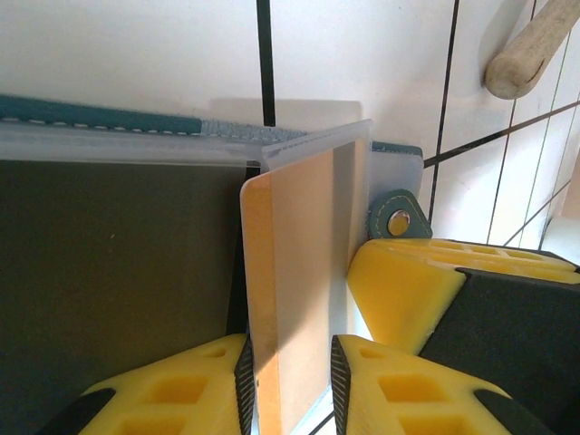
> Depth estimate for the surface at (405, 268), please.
99 mm.
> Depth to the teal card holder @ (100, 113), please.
63 mm.
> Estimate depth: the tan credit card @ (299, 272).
95 mm.
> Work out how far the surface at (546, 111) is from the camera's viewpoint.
279 mm.
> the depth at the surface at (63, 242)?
57 mm.
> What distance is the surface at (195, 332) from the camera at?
81 mm.
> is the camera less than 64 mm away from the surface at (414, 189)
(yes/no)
No.
